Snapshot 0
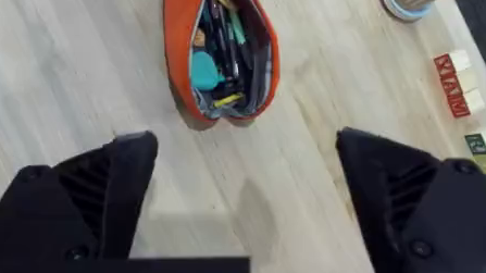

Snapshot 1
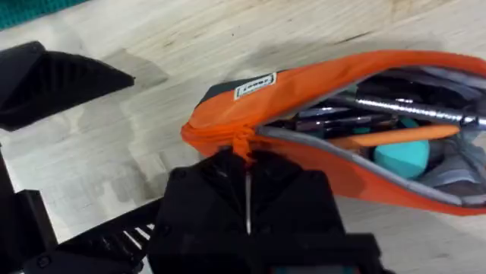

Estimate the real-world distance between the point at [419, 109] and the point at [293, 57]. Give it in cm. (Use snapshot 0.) 19.8cm
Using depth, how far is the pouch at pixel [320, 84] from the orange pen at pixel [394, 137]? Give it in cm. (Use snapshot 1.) 7.0cm
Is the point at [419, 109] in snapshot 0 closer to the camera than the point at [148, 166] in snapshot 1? no
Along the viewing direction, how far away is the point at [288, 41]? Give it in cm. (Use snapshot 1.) 25.5cm
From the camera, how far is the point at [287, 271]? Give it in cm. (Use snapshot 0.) 47.4cm
